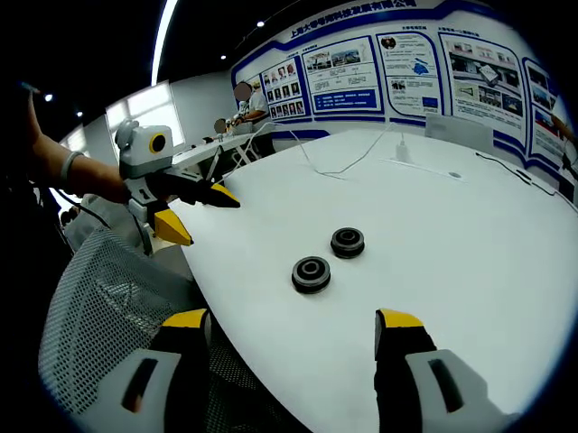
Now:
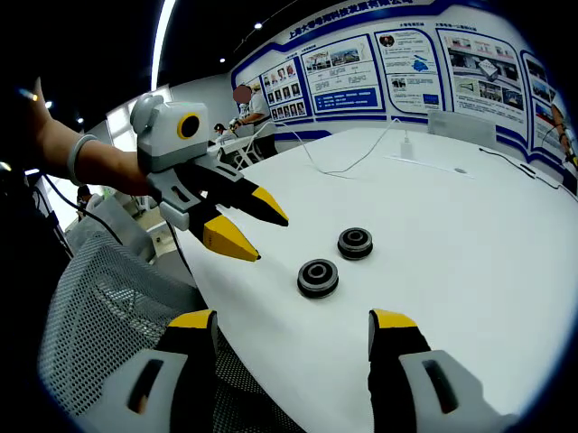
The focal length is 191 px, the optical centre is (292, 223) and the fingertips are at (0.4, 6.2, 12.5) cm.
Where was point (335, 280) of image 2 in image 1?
[328, 277]
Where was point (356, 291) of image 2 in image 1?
[349, 288]
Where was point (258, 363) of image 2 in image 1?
[257, 358]
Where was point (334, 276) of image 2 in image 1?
[326, 273]
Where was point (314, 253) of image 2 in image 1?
[308, 250]
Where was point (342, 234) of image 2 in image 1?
[335, 233]
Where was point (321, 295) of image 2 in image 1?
[314, 290]
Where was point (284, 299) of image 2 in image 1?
[278, 293]
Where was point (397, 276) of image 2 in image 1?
[388, 275]
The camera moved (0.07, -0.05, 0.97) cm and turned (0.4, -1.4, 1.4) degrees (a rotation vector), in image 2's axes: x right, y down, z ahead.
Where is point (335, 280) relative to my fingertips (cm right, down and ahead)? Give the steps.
Same point in image 1: (328, 277)
Lens distortion: small
Corrected for the turn = (328, 277) rotated by (-0.4, 1.4, -1.4) degrees = (334, 278)
Parallax in y = 278 − 280 = -2 px, too small to triangulate
Depth ≈ 18.5 cm
Right of the camera ≈ 4.4 cm
Down from the camera ≈ 5.8 cm
From the fingertips = (right, down, depth) − fingertips = (4.4, 5.8, 18.5) − (0.4, 6.2, 12.5) = (4.0, -0.4, 6.0) cm
Would the fingertips close on that exact spot? no
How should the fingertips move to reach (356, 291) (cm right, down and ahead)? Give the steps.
Same point in image 1: (349, 288)
Lens distortion: small
Corrected for the turn = (349, 288) rotated by (-0.4, 1.4, -1.4) degrees = (356, 289)
Parallax in y = 289 − 291 = -2 px, too small to triangulate
Depth ≈ 18.5 cm
Right of the camera ≈ 6.7 cm
Down from the camera ≈ 7.2 cm
From the fingertips = (right, down, depth) − fingertips = (6.7, 7.2, 18.5) − (0.4, 6.2, 12.5) = (6.3, 1.0, 6.0) cm
Would the fingertips close on that exact spot? no
